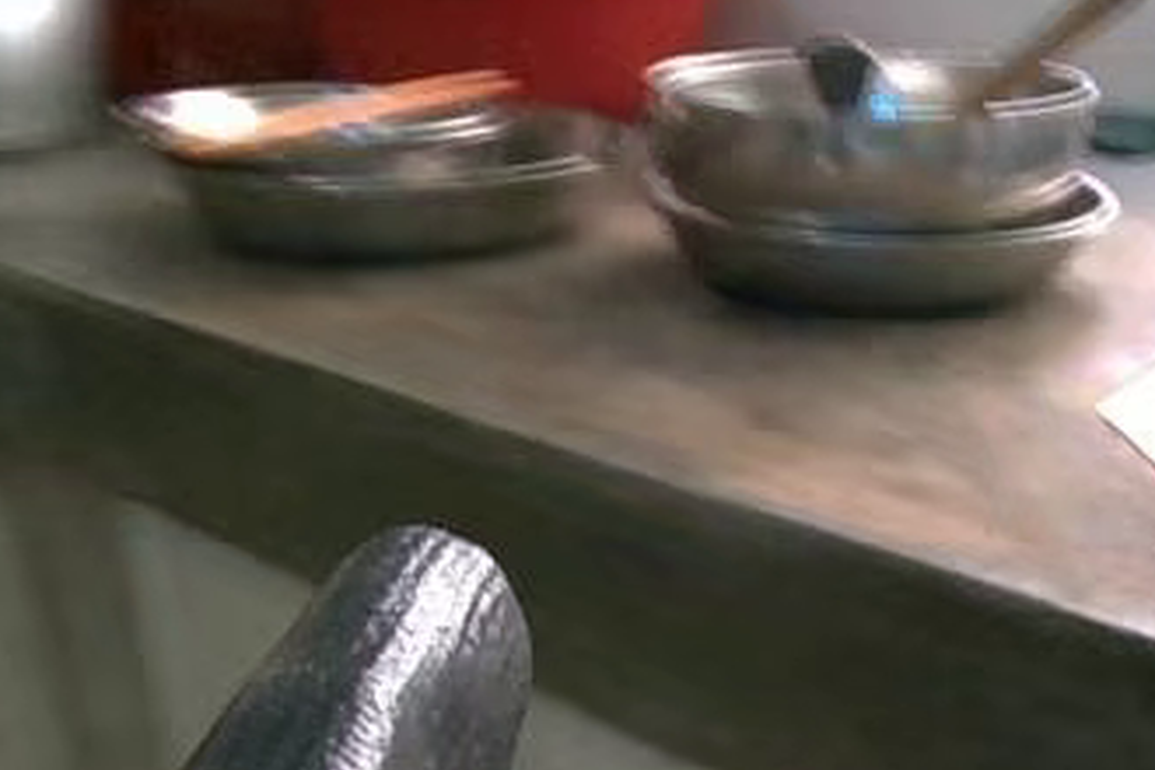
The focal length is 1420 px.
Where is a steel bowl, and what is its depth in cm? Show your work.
Pixel: (747, 145)
Edges: (650, 133), (1084, 149)
Size in the image = √((1084 − 650)² + (149 − 133)²) = 434 px
Actual size ≈ 14.0 cm
Distance = focal length × actual size / size in the image = 1420 × 14.0 / 434 = 45.8 cm
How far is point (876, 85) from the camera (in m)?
0.52
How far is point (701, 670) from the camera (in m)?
0.34
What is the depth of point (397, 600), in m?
0.09
